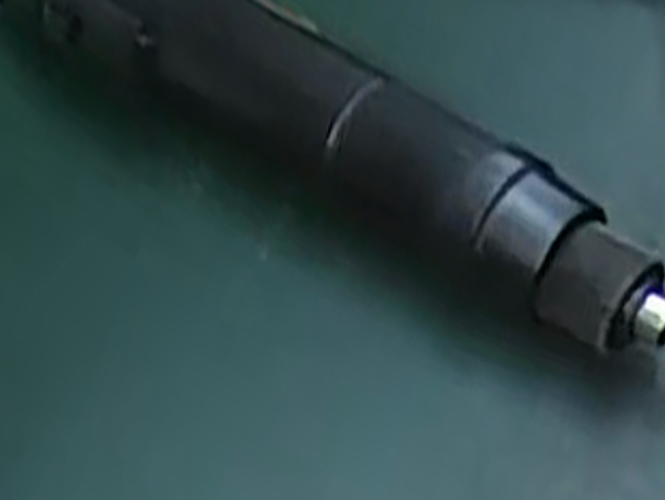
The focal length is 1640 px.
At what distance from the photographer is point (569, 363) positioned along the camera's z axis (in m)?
0.340

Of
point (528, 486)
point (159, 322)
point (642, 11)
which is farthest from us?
point (642, 11)

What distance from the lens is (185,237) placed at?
0.381 metres

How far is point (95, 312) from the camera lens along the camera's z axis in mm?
373

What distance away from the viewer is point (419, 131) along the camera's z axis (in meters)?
0.362

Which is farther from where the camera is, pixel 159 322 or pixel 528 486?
pixel 159 322

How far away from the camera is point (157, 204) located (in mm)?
387

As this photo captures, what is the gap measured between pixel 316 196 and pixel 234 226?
0.023 m

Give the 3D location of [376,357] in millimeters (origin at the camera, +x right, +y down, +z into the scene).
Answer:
(9, 23, 354)

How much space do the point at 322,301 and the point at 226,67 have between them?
0.061 meters

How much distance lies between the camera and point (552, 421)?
34.0cm

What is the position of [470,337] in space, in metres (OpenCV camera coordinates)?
(0.030, 0.019, 0.350)

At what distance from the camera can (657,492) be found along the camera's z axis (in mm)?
327

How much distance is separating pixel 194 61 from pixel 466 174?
2.95 inches

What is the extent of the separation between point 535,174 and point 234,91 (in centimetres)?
7.7

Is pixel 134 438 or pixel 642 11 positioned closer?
pixel 134 438

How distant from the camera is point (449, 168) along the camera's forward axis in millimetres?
354

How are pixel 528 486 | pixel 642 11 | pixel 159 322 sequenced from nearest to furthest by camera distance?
pixel 528 486 < pixel 159 322 < pixel 642 11

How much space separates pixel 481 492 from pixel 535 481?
1.1 cm

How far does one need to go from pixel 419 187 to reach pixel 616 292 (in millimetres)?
51

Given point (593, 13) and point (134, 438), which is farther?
point (593, 13)

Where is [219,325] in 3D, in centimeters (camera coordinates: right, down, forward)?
(-2.5, 1.7, 36.6)

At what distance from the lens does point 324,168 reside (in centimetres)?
36.3
